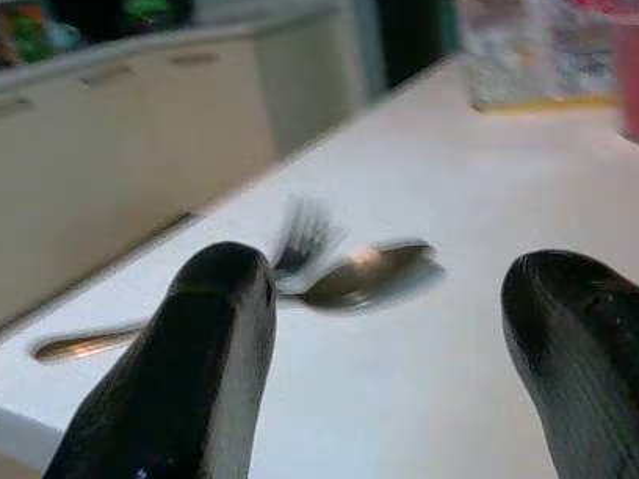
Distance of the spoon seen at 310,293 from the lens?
Roughly 0.295 meters from the viewpoint.
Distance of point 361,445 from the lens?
Roughly 0.206 meters from the viewpoint.
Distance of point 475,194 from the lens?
Roughly 0.375 meters from the viewpoint.
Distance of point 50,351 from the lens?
Roughly 0.298 meters from the viewpoint.
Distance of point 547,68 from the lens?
Roughly 0.491 meters from the viewpoint.
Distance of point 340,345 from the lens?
Roughly 0.258 meters from the viewpoint.
